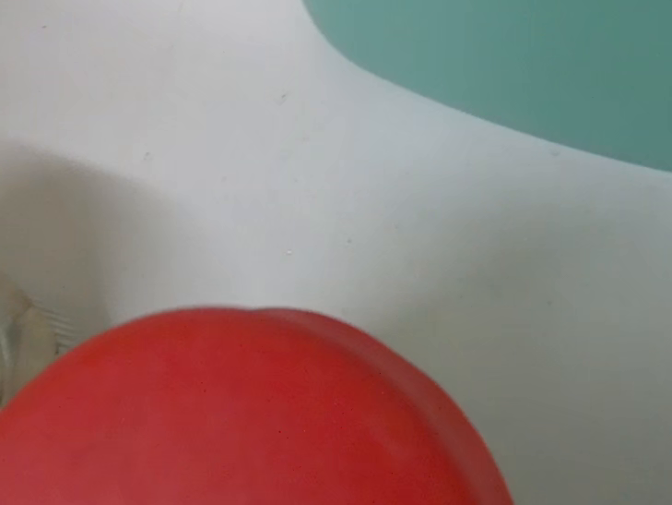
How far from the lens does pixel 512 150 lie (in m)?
0.20

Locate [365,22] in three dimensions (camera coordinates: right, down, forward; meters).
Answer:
(0.008, -0.060, 0.171)

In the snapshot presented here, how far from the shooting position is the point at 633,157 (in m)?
0.19

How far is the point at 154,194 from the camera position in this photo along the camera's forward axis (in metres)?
0.22

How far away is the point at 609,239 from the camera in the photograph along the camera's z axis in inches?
7.70

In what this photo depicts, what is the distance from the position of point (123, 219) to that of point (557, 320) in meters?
0.15

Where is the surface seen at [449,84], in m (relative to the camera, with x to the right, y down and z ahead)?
(0.034, -0.047, 0.186)

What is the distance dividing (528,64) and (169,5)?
147 millimetres

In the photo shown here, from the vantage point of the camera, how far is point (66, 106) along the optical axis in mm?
232

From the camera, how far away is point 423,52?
0.571ft

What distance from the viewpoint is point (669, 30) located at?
0.421 feet

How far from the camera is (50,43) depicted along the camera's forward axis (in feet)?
0.79

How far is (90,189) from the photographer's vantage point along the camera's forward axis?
22.1 centimetres

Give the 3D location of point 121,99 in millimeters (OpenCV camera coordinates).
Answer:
(-82, -54, 230)
